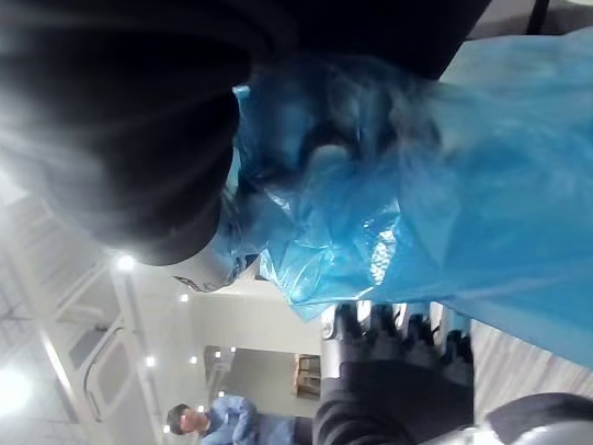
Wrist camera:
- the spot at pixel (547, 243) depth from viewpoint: 17.0 cm
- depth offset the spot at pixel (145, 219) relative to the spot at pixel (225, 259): -5.4 cm
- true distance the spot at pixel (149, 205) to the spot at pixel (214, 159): 1.7 cm
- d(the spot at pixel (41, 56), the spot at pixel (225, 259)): 8.3 cm
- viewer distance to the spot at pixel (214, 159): 7.1 cm
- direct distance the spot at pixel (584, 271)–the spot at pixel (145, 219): 21.0 cm
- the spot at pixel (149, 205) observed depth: 6.6 cm
